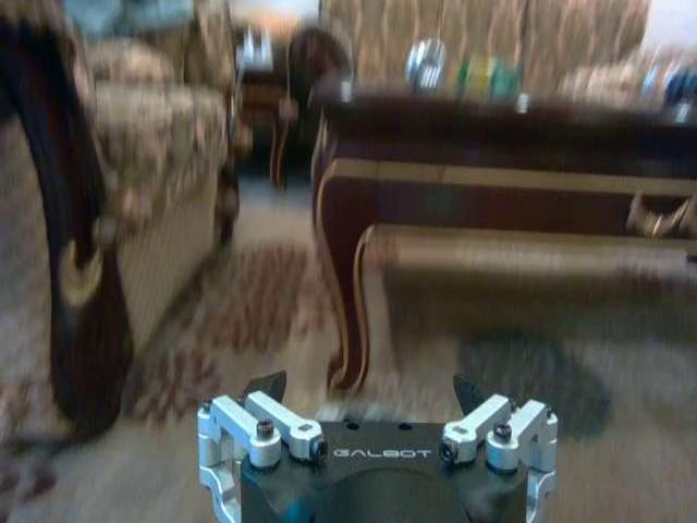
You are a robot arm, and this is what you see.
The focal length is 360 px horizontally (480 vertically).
Guess how far point (559, 55) is from the lens.
A. 1181.2 centimeters
B. 223.5 centimeters
C. 678.1 centimeters
D. 389.3 centimeters
B.
Say whether the carved table leg near (342, 272) is located less than 30 centimeters from the camera that shot this.
A. No
B. Yes
A.
Compare the depth of point (346, 260) and point (264, 180). Which is farther?
A. point (264, 180)
B. point (346, 260)
A.
Of point (135, 208) and point (491, 337), is the latter farther from the camera?
A. Yes
B. No
A.
I'd like to know the distance between point (346, 260) and point (135, 208).
A. 10.6 centimeters
B. 40.7 centimeters
C. 5.4 centimeters
D. 20.8 centimeters
B.
Please compare point (354, 252) and point (592, 64) and say which is nearer to the camera.
A. point (354, 252)
B. point (592, 64)
A.
